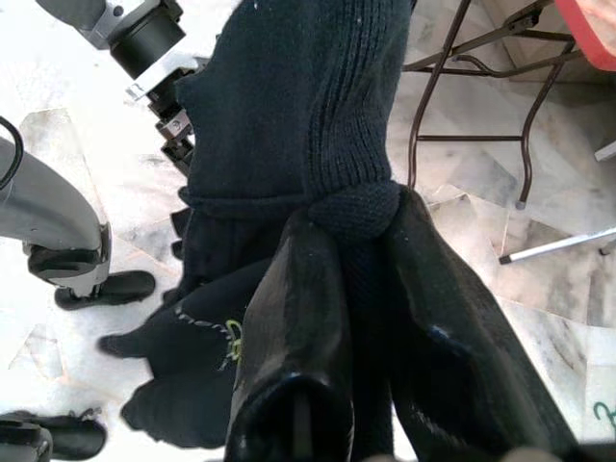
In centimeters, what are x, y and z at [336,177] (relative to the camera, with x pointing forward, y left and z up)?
(7.5, -0.5, 0.9)

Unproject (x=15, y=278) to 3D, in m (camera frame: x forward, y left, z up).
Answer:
(0.810, 0.611, -0.109)

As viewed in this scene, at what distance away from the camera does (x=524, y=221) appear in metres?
1.239

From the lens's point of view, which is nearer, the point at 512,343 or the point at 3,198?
the point at 512,343

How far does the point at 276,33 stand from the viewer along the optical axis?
0.316 ft

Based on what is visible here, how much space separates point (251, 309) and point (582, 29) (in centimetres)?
53.9

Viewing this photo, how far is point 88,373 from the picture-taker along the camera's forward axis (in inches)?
30.92

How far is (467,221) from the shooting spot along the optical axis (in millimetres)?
1169

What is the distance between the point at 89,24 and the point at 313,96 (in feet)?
0.807

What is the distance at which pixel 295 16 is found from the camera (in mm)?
86

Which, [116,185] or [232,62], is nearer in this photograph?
[232,62]

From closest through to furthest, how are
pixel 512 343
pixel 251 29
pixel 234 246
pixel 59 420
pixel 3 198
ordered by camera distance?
pixel 512 343
pixel 251 29
pixel 234 246
pixel 3 198
pixel 59 420

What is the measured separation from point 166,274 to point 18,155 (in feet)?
1.892

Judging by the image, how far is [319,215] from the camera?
7.4 cm

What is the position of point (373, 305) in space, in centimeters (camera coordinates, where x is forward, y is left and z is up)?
(7.0, -1.2, -1.4)

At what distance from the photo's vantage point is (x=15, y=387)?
2.457 feet

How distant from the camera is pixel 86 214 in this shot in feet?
1.602

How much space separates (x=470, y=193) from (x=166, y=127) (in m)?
1.120

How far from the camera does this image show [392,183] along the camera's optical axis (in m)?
0.076

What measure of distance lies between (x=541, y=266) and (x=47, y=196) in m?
1.278

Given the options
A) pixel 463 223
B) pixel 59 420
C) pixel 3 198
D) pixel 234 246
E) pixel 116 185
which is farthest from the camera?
pixel 463 223

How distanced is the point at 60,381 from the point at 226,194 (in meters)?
0.839
